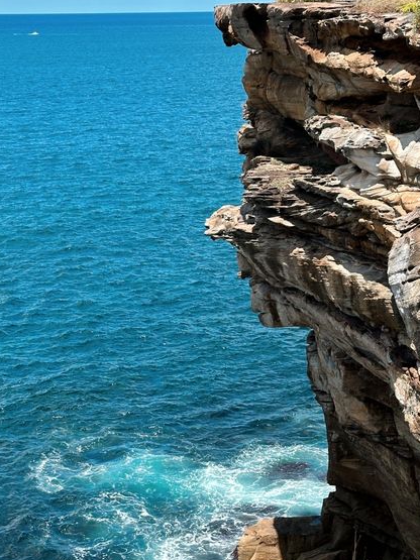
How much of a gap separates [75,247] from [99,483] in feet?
106

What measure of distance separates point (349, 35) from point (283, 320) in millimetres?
11959

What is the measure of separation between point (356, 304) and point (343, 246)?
233 centimetres

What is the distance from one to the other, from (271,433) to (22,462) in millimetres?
12787

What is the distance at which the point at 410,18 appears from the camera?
26.8 m

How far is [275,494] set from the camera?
142ft

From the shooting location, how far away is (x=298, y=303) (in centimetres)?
3406

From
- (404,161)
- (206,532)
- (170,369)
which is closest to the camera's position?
(404,161)

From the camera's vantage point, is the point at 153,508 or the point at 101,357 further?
the point at 101,357

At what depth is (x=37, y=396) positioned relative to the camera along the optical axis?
51.0 metres

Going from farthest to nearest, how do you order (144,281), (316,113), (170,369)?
(144,281)
(170,369)
(316,113)

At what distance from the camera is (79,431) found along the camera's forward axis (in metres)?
48.3

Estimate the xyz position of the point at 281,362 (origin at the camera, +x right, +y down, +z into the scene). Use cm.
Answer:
(423, 492, 5536)

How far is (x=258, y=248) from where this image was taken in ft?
113

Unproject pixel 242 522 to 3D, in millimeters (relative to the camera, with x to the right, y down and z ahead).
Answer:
(1454, 10777, 41355)

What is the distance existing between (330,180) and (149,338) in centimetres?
2900

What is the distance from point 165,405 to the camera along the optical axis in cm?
5069

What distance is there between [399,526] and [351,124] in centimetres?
1390

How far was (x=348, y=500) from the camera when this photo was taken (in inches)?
1448

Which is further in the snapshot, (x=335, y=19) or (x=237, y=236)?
(x=237, y=236)

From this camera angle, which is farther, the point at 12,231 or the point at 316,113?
the point at 12,231

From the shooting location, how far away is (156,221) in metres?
79.0

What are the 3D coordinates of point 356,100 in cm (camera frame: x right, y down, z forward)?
(473, -579, 3006)
